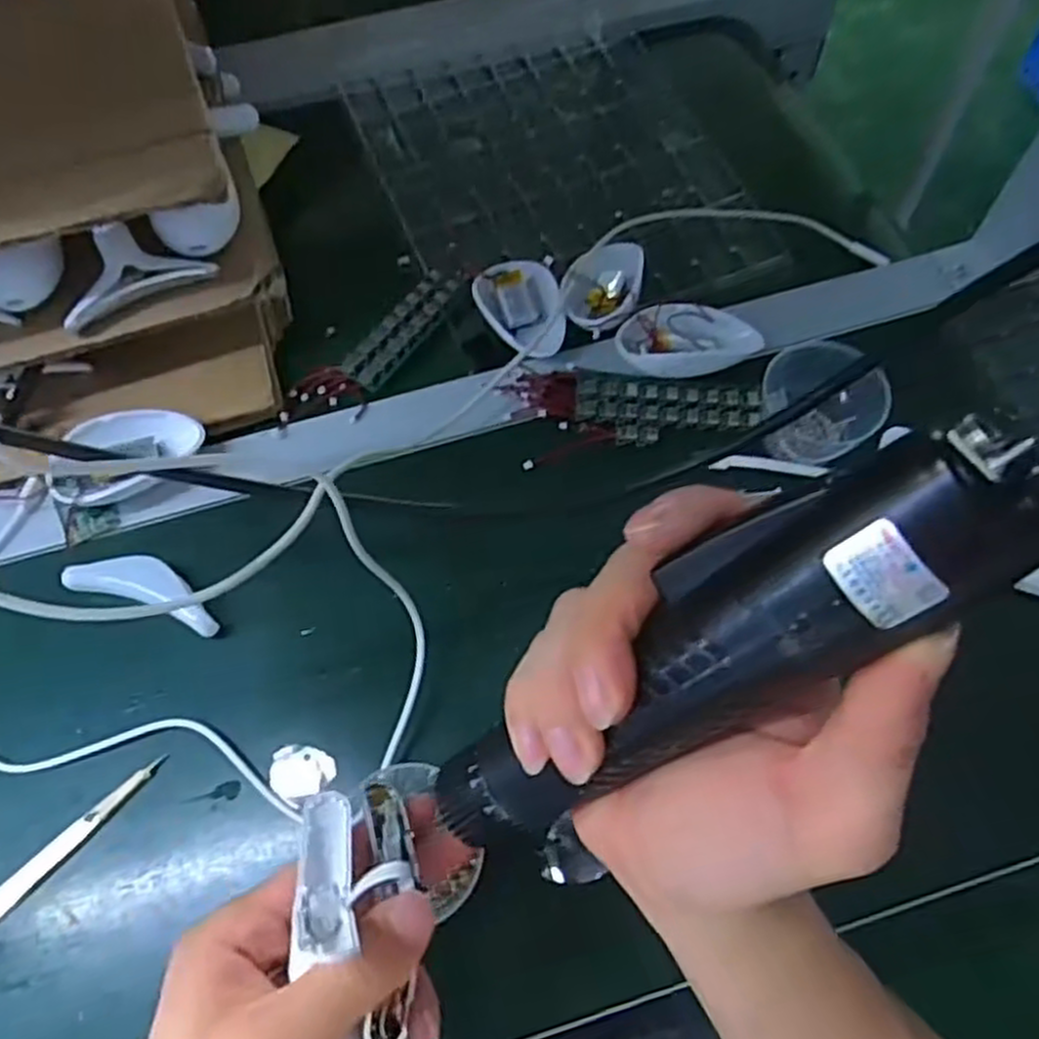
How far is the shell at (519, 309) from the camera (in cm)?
49.8
